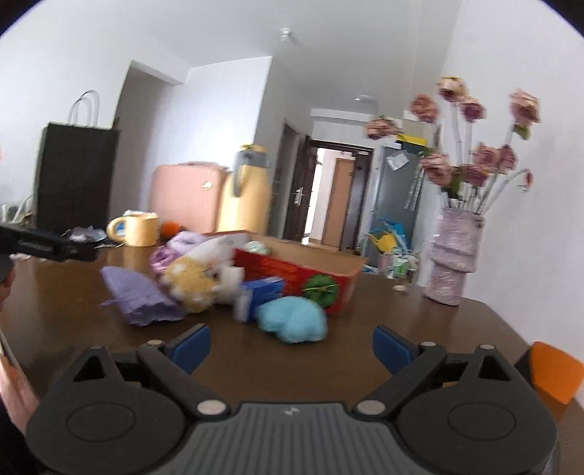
far object the box near [323, 276] vs the blue plush	the box
the blue plush breadth	9 centimeters
